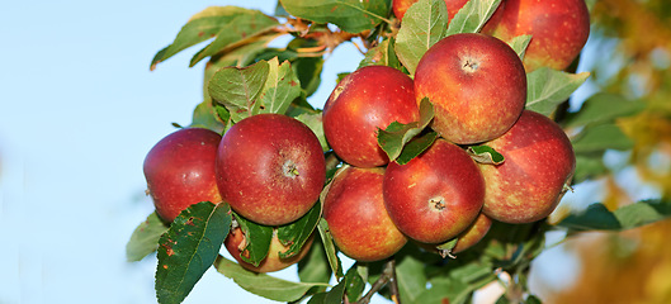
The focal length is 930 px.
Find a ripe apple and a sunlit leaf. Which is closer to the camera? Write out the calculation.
Ripe apple: pixel (472, 86), depth ≈ 54.0 cm
Sunlit leaf: pixel (201, 29), depth ≈ 67.6 cm
Depths: 54.0 < 67.6
Closer: ripe apple
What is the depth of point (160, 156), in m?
0.593
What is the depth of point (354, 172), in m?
0.589
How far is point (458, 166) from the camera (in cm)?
55.3
